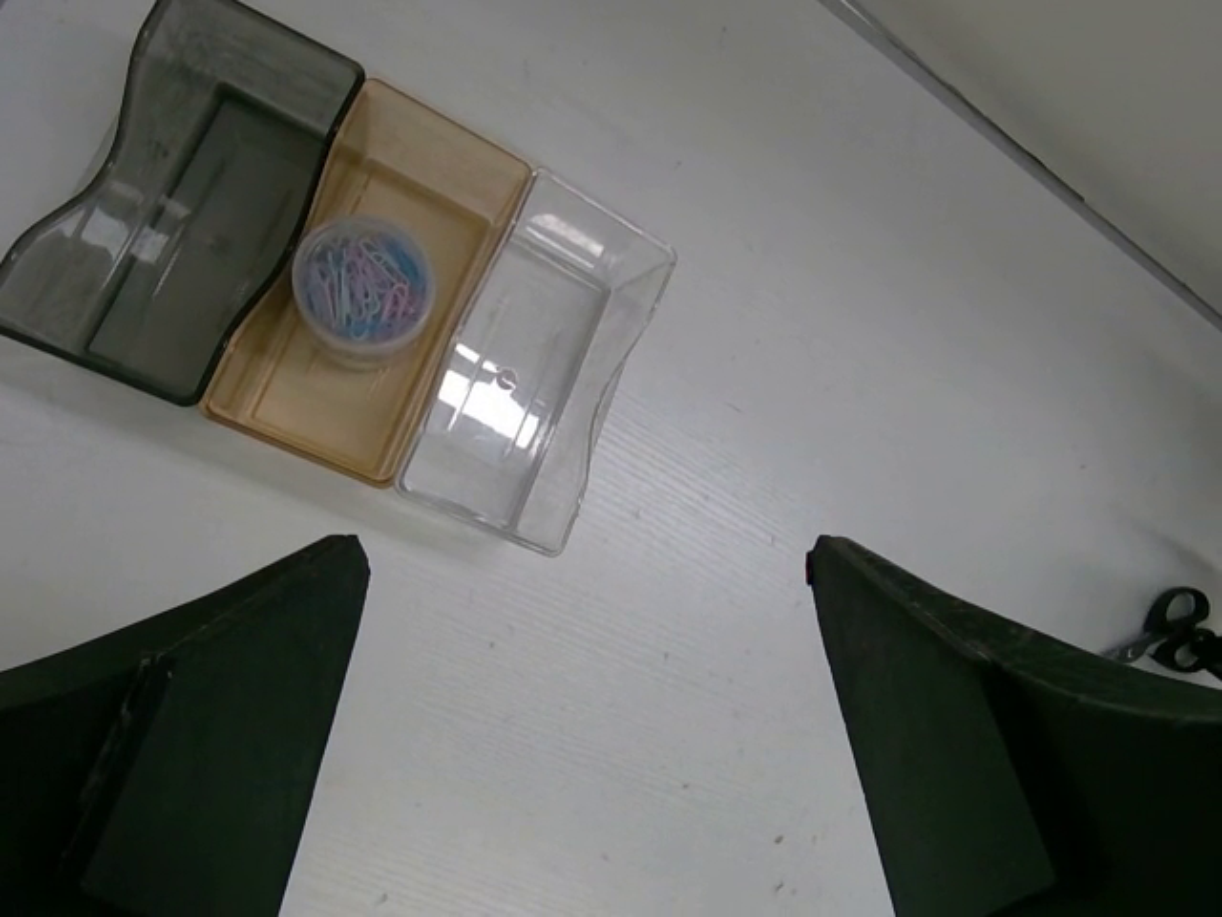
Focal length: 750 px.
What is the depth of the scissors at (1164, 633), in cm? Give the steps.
True span ≈ 3.2 cm
Edges: (1147, 617), (1180, 648)
Span in the image = sqrt((1180 - 1147)^2 + (648 - 617)^2) = 45 px
Depth = focal length * true span / span in the image = 750 * 3.2 / 45 = 53.3 cm
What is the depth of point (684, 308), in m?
0.43
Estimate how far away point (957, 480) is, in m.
0.49
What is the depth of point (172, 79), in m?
0.32
